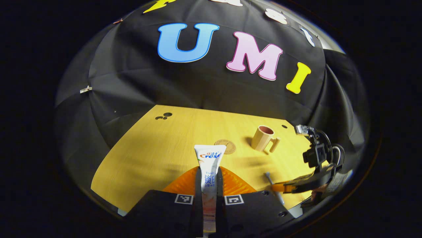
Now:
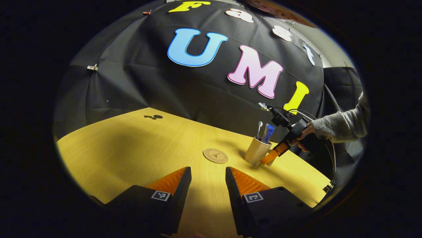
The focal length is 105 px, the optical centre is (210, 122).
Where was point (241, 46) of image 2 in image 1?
[235, 33]
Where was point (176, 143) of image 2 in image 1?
[191, 141]
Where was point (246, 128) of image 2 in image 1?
[251, 108]
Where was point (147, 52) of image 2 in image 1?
[136, 55]
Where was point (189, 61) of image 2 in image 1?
[184, 57]
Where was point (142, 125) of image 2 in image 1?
[156, 130]
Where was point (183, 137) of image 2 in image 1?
[195, 132]
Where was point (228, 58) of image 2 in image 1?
[224, 47]
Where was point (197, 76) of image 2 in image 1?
[195, 69]
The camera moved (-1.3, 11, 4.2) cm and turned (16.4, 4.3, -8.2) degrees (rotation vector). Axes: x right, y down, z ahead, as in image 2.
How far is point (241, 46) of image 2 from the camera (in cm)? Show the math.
Match in image 1: (235, 33)
Lens distortion: too large to triangulate
Depth ≈ 47.5 cm
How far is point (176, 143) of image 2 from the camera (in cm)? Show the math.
Match in image 1: (191, 141)
Lens distortion: too large to triangulate
Depth ≈ 33.8 cm
